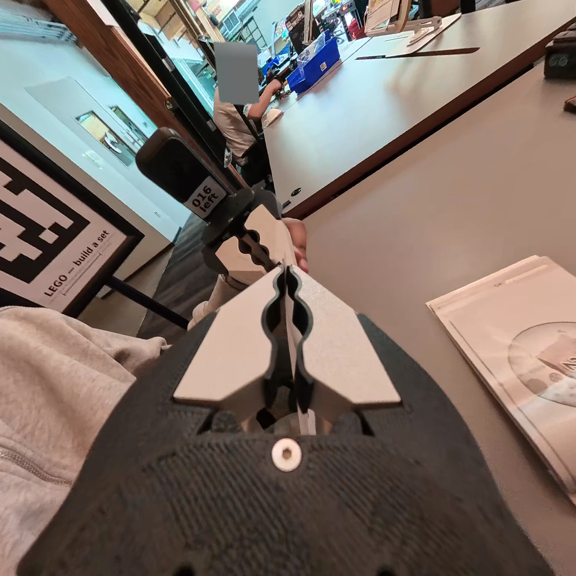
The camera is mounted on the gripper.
Depth-wise, of the surface at (91, 67) and the surface at (63, 17), the nearer is the surface at (63, 17).
Measured point to point, the surface at (63, 17) and the surface at (41, 377) are 180.9 cm apart.
The surface at (337, 453) and the surface at (74, 46) differ in depth, and the closer of them is the surface at (337, 453).
The camera's distance to the surface at (467, 115) is greater than its distance to the surface at (41, 377) by 26.2 cm.
The surface at (135, 462) lies at roughly 5.2 cm from the camera.
A straight line from the surface at (74, 46) to the surface at (337, 453) would be 690.5 cm long.
